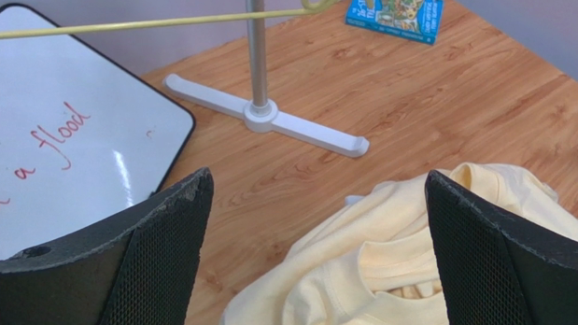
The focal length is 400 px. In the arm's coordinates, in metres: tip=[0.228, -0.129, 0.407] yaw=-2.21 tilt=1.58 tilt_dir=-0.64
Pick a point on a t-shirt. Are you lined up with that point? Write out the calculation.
T-shirt: at (351, 289)
Going straight down, the gripper lands at: (306, 318)
Error right in the picture ≈ 0.033 m
Error up in the picture ≈ 0.019 m
Picture right, in the arm's axes = (cos(yaw), sin(yaw)) = (cos(-2.21), sin(-2.21)) = (-0.597, -0.803)
Picture up, in the arm's axes = (-sin(yaw), cos(yaw)) = (0.803, -0.597)
Move = error right × picture right + error up × picture up = 0.033 × (-0.597, -0.803) + 0.019 × (0.803, -0.597) = (-0.004, -0.038) m
New position = tip + move = (0.228, -0.129) + (-0.004, -0.038) = (0.224, -0.167) m
Length of the move = √((-0.004)² + (-0.038)²) = 0.038 m
Lined up (within 0.02 m)? 0.038 ≥ 0.02, so no
